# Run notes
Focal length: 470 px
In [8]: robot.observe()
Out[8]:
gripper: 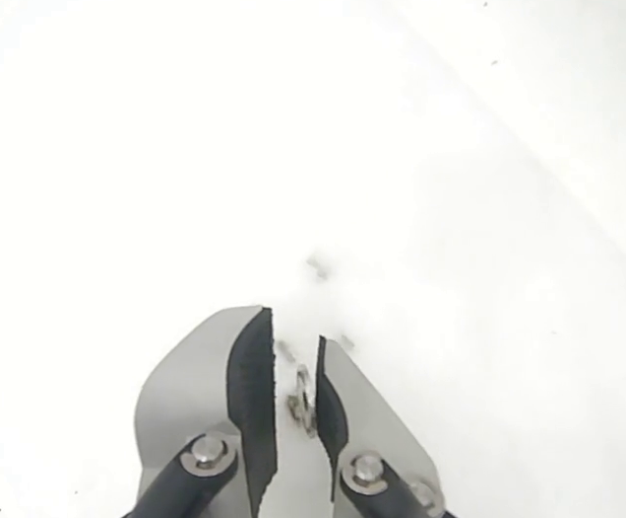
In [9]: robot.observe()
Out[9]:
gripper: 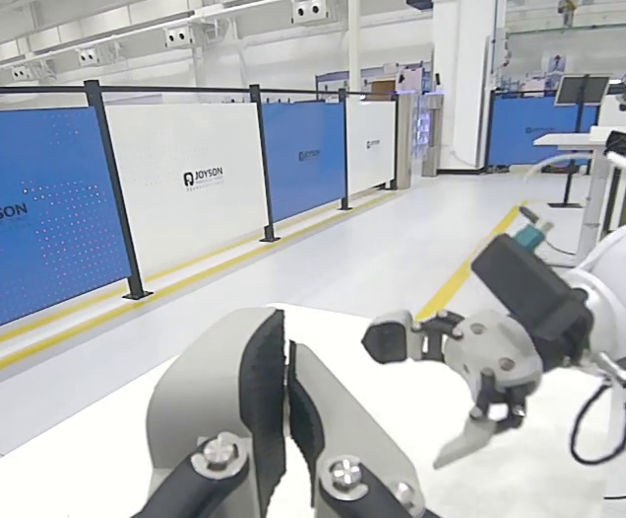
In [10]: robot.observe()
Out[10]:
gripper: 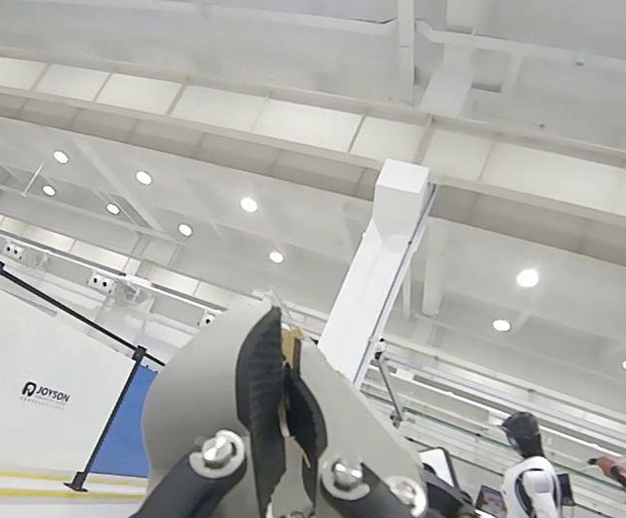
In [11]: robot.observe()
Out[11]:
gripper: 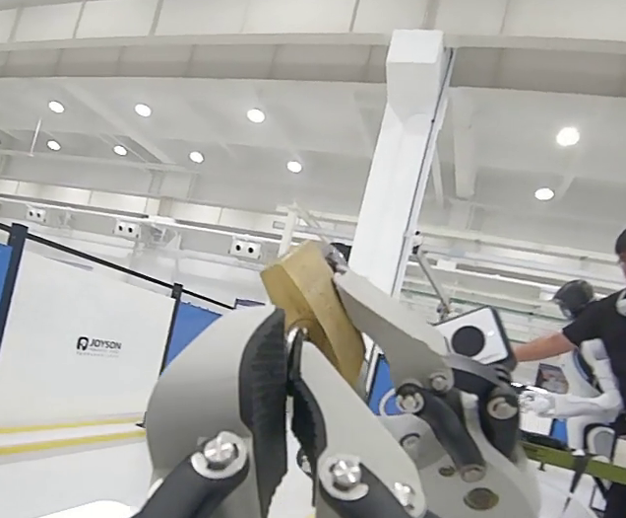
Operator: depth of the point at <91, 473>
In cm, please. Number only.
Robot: 223.7
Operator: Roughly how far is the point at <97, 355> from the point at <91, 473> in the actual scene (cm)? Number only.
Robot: 91.5
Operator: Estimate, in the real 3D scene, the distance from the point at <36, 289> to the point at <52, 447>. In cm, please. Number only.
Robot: 87.2
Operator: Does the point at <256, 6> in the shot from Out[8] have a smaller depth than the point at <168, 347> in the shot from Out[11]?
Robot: Yes.
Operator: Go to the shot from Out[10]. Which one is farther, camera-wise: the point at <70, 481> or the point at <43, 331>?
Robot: point at <70, 481>
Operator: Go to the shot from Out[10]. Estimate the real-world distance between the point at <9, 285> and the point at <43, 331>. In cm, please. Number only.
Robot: 37.1
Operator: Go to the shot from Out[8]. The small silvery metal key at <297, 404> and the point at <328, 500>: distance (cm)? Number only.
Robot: 3.1
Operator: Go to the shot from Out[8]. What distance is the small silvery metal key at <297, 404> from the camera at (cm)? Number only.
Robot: 14.3
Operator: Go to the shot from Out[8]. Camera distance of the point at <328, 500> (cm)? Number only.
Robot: 13.3
